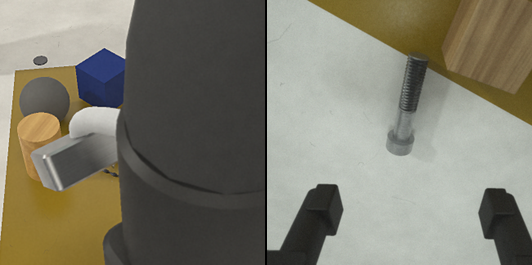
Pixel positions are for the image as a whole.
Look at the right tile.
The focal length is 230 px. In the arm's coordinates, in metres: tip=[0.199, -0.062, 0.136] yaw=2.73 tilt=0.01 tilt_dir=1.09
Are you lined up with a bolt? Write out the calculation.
Bolt: pixel (408, 105)
Where the gripper would land: (414, 114)
Gap right in the picture ≈ -0.005 m
Gap up in the picture ≈ 0.009 m
Picture right, in the arm's axes = (cos(yaw), sin(yaw)) = (cos(2.73), sin(2.73)) = (-0.916, 0.400)
Picture up, in the arm's axes = (-sin(yaw), cos(yaw)) = (-0.400, -0.916)
Move = gap right · picture right + gap up · picture up = -0.005 · (-0.916, 0.400) + 0.009 · (-0.400, -0.916) = (0.001, -0.010) m
Goal = tip + move = (0.199, -0.062) + (0.001, -0.010) = (0.200, -0.072) m
Length of the move = √(0.001² + (-0.010)²) = 0.010 m
Lined up (within 0.02 m)? 0.010 < 0.02, so yes
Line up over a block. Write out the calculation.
Block: pixel (498, 40)
Where the gripper would land: (414, 114)
Gap right in the picture ≈ 0.046 m
Gap up in the picture ≈ 0.067 m
Picture right, in the arm's axes = (cos(yaw), sin(yaw)) = (cos(2.73), sin(2.73)) = (-0.916, 0.400)
Picture up, in the arm's axes = (-sin(yaw), cos(yaw)) = (-0.400, -0.916)
Move = gap right · picture right + gap up · picture up = 0.046 · (-0.916, 0.400) + 0.067 · (-0.400, -0.916) = (-0.069, -0.043) m
Goal = tip + move = (0.199, -0.062) + (-0.069, -0.043) = (0.130, -0.105) m
Length of the move = √((-0.069)² + (-0.043)²) = 0.081 m
Already lined up (within 0.02 m)? 0.081 ≥ 0.02, so no
